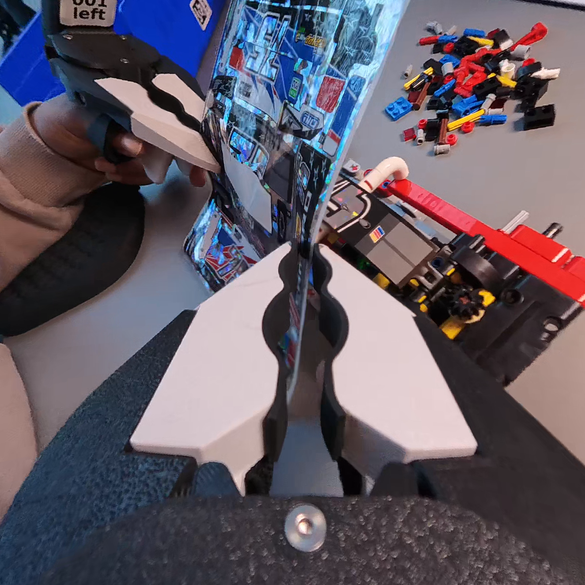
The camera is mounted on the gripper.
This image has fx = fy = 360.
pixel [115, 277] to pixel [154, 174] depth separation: 5 centimeters
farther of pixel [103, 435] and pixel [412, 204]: pixel [412, 204]
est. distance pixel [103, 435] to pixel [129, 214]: 31 centimeters
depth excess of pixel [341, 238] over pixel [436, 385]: 8 centimeters
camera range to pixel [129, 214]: 34 centimeters
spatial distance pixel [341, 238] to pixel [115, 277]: 24 centimeters
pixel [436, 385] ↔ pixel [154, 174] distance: 26 centimeters
